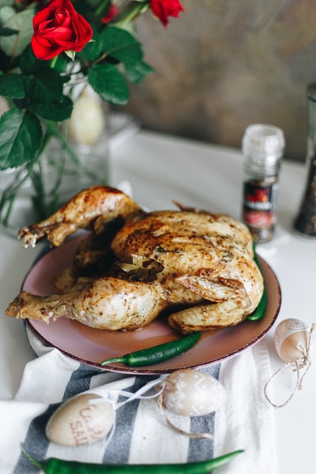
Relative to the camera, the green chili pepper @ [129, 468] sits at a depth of 69.1 centimetres.
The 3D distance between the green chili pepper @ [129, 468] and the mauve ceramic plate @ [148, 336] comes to 16.1 centimetres.
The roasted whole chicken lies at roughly 81.8 centimetres from the camera.
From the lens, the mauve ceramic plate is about 82.0 centimetres away.
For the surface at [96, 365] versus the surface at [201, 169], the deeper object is the surface at [201, 169].
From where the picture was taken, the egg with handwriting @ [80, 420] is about 70.8 centimetres away.
